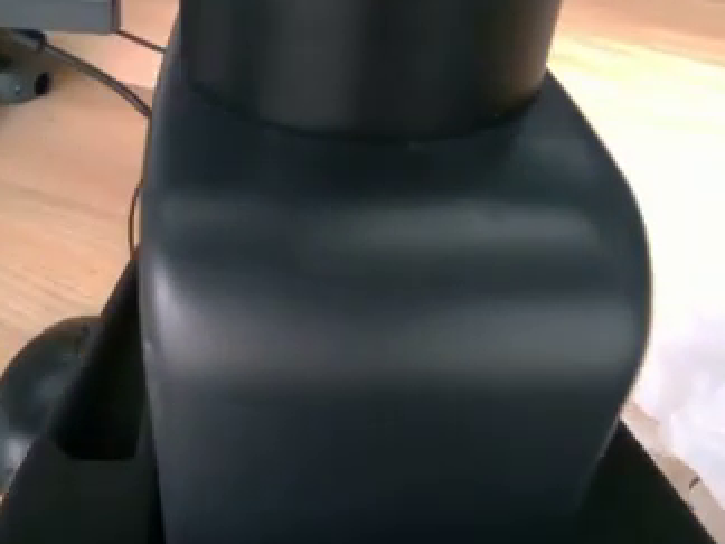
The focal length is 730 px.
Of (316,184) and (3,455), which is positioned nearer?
(316,184)

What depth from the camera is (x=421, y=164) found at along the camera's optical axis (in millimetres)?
60

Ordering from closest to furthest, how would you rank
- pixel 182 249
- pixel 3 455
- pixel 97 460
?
pixel 182 249
pixel 97 460
pixel 3 455

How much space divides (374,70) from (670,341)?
0.241 m

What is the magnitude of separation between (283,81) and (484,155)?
17mm

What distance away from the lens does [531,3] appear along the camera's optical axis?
61 mm

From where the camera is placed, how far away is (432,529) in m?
0.067

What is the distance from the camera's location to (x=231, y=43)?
59 mm

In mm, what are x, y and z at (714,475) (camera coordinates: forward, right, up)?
(273, 120, -70)

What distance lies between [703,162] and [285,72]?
44.7cm

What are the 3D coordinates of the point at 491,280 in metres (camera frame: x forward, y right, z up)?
(0.056, 0.009, -0.001)

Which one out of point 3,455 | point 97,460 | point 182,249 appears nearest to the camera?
point 182,249

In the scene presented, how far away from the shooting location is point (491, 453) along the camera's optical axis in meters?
0.062

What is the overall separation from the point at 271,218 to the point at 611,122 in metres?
0.438

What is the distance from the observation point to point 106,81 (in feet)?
1.799

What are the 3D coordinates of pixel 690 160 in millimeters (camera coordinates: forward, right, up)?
(456, 187, 65)

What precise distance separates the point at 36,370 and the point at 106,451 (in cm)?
23.2

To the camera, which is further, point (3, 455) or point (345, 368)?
point (3, 455)

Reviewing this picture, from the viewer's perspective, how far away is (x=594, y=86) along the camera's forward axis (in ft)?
1.471

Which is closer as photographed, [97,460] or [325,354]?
[325,354]

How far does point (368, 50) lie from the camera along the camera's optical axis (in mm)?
56

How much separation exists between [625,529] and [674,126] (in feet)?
1.353

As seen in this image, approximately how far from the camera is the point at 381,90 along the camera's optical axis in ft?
0.191
